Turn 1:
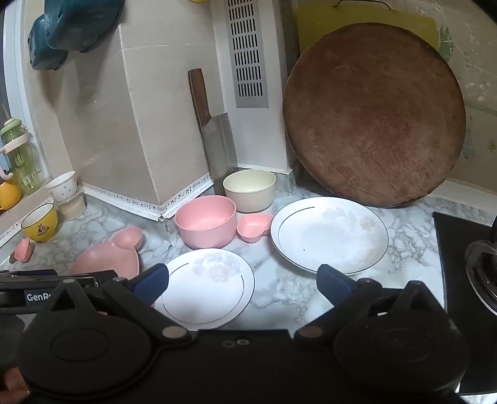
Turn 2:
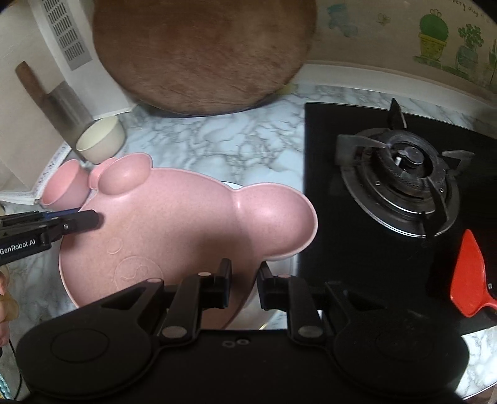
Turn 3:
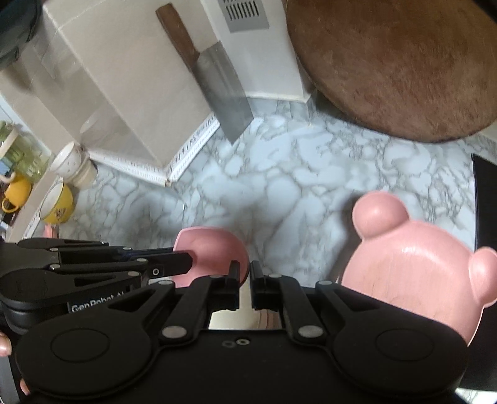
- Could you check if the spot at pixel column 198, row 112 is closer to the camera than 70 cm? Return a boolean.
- True
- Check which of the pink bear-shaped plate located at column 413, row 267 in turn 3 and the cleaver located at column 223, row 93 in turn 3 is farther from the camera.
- The cleaver
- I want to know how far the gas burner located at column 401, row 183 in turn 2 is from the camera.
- About 23.7 cm
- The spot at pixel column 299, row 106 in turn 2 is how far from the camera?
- About 41.6 cm
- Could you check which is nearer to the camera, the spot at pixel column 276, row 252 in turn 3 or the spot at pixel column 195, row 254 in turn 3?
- The spot at pixel column 195, row 254 in turn 3
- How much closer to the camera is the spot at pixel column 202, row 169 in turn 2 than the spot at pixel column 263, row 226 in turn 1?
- 8.9 cm
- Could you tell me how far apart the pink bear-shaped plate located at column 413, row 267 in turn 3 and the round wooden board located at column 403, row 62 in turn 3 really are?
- About 28.3 cm
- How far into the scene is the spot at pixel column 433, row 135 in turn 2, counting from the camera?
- About 31.8 cm
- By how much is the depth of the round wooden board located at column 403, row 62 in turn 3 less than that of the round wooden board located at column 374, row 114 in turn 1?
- 12.7 cm
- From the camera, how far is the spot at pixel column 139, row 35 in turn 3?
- About 23.2 cm
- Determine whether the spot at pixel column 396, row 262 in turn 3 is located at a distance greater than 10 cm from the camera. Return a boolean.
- True
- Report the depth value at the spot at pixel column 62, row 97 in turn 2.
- About 34.6 cm
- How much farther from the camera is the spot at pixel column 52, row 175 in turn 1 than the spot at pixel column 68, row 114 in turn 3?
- 17.6 cm
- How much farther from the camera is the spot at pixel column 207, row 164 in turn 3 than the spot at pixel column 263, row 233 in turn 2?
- 26.5 cm
